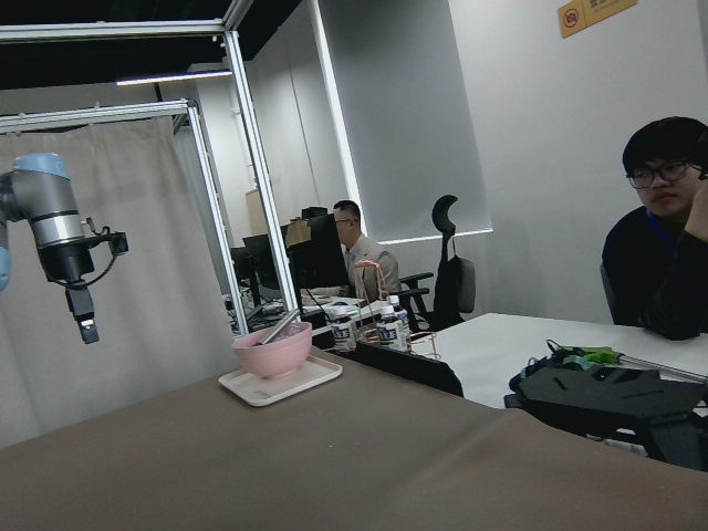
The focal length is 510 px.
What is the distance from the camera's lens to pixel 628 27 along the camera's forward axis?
233.5cm

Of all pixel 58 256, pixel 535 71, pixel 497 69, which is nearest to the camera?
pixel 58 256

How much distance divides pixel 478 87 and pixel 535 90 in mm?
452

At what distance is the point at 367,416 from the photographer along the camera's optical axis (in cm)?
87.6

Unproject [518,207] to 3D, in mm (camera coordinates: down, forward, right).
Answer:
(-343, 3103, 988)

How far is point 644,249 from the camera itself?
1.306 m

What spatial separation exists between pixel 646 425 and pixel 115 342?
66.23 inches

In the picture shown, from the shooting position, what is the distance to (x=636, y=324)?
1.339 metres

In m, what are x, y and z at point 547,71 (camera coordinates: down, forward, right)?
(-1.037, 2.750, 1.031)

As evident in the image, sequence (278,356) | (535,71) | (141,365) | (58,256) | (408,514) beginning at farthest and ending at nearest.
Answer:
(535,71), (141,365), (278,356), (58,256), (408,514)

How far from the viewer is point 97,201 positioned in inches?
71.10

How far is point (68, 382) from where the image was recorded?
172.2 cm

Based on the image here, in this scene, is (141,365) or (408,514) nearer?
(408,514)

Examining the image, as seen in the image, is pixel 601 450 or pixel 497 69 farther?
pixel 497 69

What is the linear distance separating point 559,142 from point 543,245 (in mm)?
594

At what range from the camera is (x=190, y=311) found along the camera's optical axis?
6.321 feet

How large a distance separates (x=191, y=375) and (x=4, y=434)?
23.53 inches

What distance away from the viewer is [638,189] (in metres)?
1.224

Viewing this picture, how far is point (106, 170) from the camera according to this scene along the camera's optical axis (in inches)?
71.94

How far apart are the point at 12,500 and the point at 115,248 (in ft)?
1.509

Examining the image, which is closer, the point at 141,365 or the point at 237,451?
the point at 237,451

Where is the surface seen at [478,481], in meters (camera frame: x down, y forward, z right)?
(0.260, 0.610, 0.147)

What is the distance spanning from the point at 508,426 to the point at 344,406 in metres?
0.329
